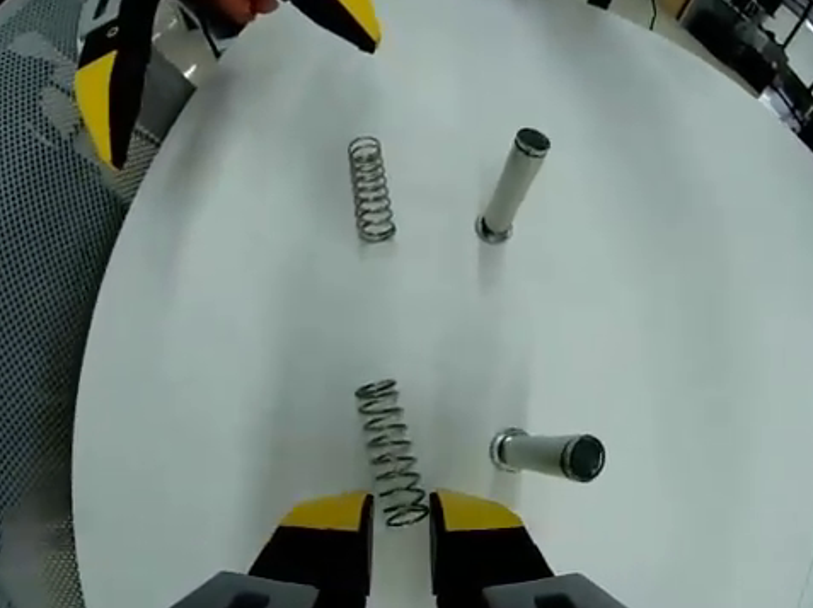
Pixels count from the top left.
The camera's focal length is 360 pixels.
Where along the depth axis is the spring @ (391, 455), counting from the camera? 12.4 centimetres
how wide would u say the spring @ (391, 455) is 1.6 centimetres
